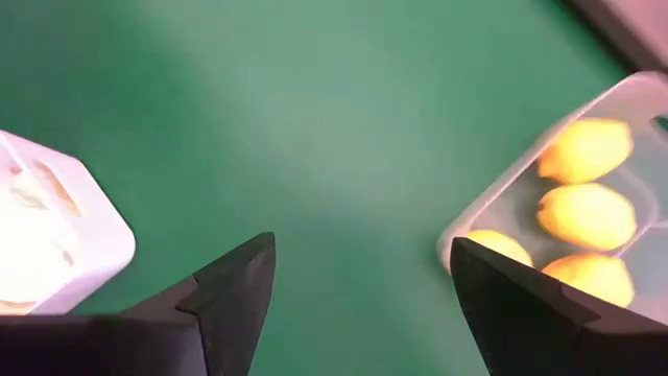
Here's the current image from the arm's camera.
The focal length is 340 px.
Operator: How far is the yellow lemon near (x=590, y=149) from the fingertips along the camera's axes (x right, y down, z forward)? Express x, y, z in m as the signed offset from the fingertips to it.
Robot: 0.180, -0.048, 0.142
